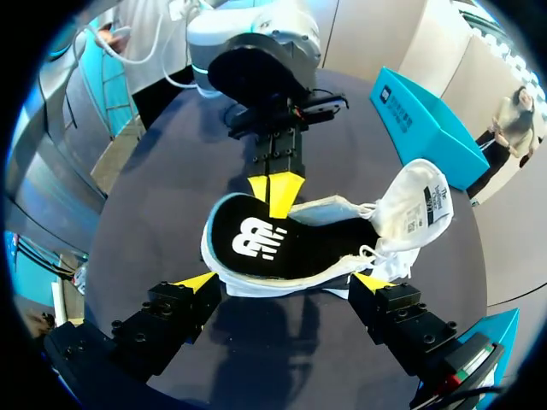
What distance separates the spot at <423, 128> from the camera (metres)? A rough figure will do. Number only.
0.27
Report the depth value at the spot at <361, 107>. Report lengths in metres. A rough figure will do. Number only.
0.45
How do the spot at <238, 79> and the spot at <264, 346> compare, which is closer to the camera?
spot at <238, 79>
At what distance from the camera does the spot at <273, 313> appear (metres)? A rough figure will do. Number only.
0.20
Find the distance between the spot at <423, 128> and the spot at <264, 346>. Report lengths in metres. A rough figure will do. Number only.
0.48
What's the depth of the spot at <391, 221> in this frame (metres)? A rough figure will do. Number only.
0.15
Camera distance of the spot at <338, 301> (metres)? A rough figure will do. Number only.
0.21
